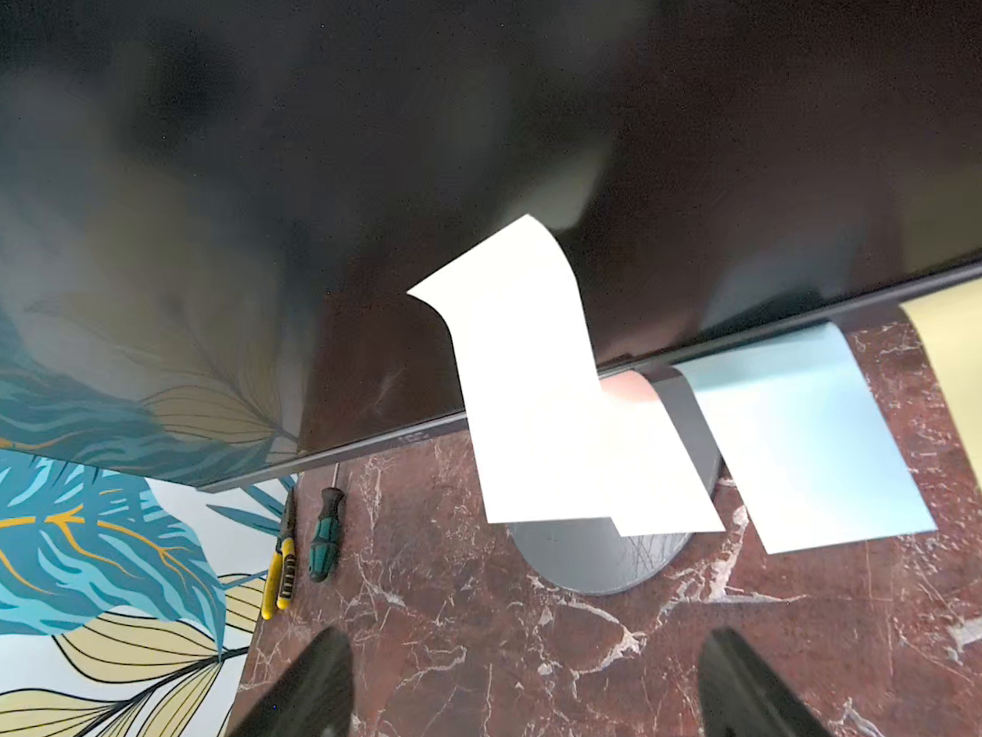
Q: Q: how far are the fingertips from the pale sticky note at (788,404)?
A: Approx. 12.1 cm
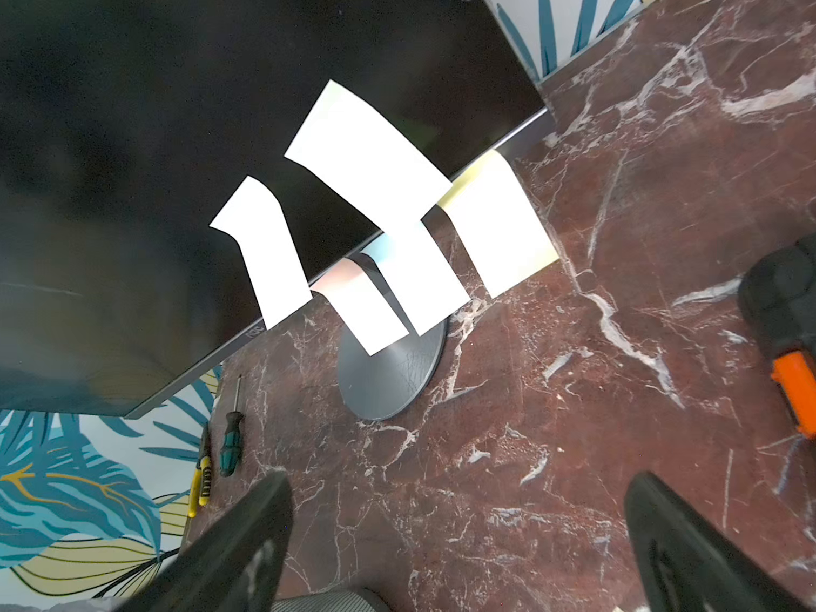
Q: Q: how far are the fingertips from the pale sticky note at (507,243)?
A: Approx. 15.3 cm
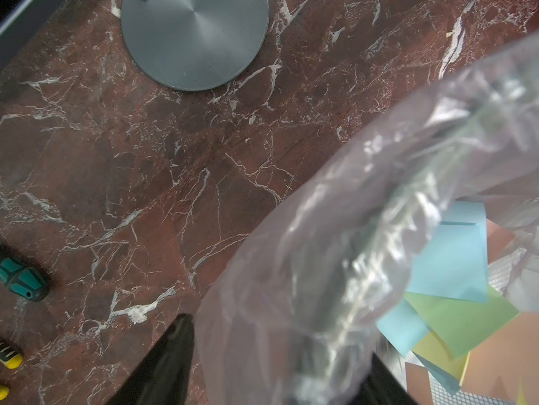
Q: Q: how far are the fingertips from the teal-handled screwdriver at (22,279)?
A: Approx. 35.5 cm
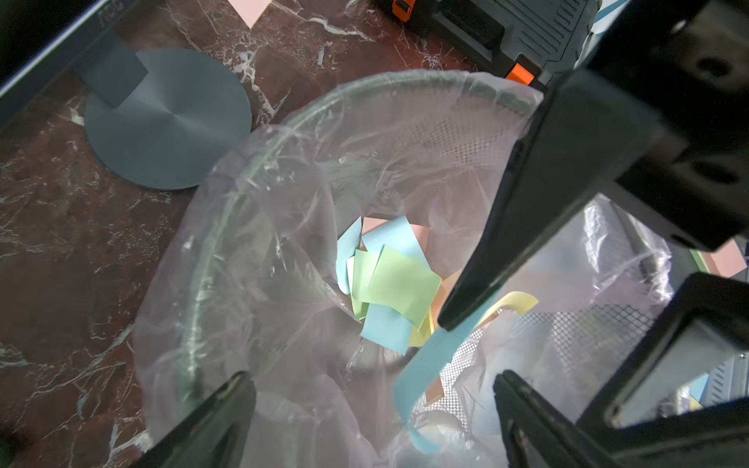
Q: Q: how far are the fingertips from the pink sticky note at (370,223)?
A: Approx. 19.4 cm
